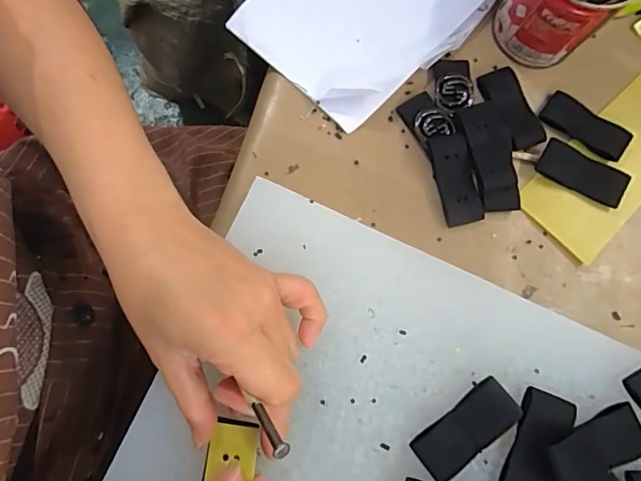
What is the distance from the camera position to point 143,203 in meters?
0.229

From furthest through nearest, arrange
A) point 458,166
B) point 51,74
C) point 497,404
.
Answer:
point 458,166
point 497,404
point 51,74

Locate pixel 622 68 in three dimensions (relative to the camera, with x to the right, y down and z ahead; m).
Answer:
(0.230, -0.133, 0.370)

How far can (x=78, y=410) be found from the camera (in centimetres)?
30.1

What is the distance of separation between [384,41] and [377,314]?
7.91 inches

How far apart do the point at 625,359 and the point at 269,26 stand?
0.318m

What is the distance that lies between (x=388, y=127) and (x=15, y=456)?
321 millimetres

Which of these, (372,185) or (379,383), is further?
(372,185)

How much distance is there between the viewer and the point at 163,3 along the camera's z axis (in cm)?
69.7

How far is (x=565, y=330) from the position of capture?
0.288 metres

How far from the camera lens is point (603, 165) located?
342 mm

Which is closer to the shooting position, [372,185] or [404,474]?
[404,474]

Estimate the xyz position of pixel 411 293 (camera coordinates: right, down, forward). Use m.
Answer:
(0.053, 0.030, 0.279)

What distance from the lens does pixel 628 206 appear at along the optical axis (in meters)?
0.344

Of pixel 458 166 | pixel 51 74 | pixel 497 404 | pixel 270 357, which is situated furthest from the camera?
pixel 458 166

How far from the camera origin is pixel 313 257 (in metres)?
0.277

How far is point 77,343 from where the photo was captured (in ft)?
0.997

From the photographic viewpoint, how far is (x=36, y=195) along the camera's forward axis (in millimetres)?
360

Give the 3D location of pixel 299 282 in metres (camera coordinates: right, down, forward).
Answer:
(-0.012, 0.023, 0.253)

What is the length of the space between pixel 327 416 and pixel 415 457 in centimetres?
5.2

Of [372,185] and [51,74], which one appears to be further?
[372,185]

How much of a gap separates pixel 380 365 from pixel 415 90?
0.653 feet

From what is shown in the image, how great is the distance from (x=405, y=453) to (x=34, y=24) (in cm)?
32.0
